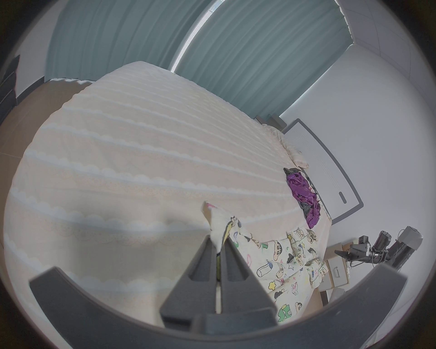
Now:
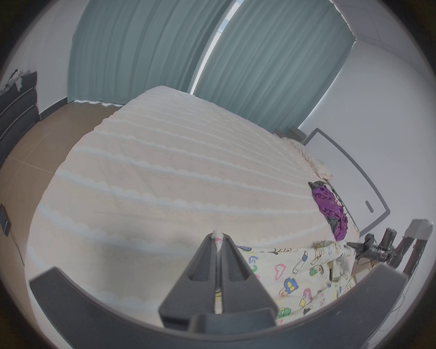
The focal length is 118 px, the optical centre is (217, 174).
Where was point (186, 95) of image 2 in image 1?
[165, 72]
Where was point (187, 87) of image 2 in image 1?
[168, 64]
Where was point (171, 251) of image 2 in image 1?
[129, 228]
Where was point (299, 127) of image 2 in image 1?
[280, 116]
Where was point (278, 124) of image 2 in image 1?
[260, 110]
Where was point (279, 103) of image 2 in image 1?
[263, 89]
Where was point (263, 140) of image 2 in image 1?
[242, 123]
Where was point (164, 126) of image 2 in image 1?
[135, 101]
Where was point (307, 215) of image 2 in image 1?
[279, 199]
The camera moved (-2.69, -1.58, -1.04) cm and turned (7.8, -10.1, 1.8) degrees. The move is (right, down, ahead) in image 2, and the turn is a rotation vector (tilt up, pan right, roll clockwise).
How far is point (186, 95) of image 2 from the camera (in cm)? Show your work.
Same point in image 1: (165, 72)
Lens distortion: too large to triangulate
Depth by eye ≈ 79.4 cm
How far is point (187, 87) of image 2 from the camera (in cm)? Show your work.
Same point in image 1: (168, 64)
Lens distortion: too large to triangulate
Depth by eye ≈ 108.0 cm
